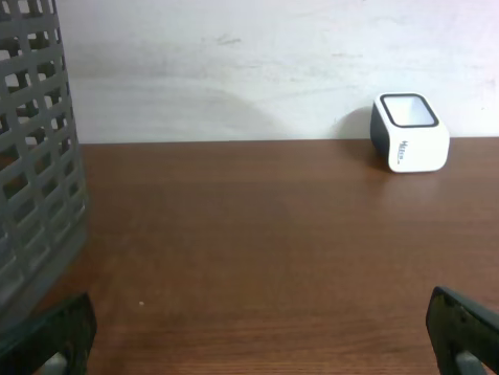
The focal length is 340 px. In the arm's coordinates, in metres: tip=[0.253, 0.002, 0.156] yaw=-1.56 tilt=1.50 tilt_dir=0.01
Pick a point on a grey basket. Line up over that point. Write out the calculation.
Grey basket: at (7, 197)
Going straight down, the gripper lands: below the picture
Gap right in the picture: about -0.190 m
Gap up in the picture: about 0.146 m
Picture right, in the arm's axes = (cos(yaw), sin(yaw)) = (cos(-1.56), sin(-1.56)) = (0.011, -1.000)
Picture up, in the arm's axes = (-sin(yaw), cos(yaw)) = (1.000, 0.011)
Move = gap right * picture right + gap up * picture up = -0.190 * (0.011, -1.000) + 0.146 * (1.000, 0.011) = (0.144, 0.192) m
Goal = tip + move = (0.253, 0.002) + (0.144, 0.192) = (0.397, 0.194) m
Distance to move = sqrt(0.144^2 + 0.192^2) = 0.240 m
Lined up before moving (within 0.02 m)? 0.240 >= 0.02, so no
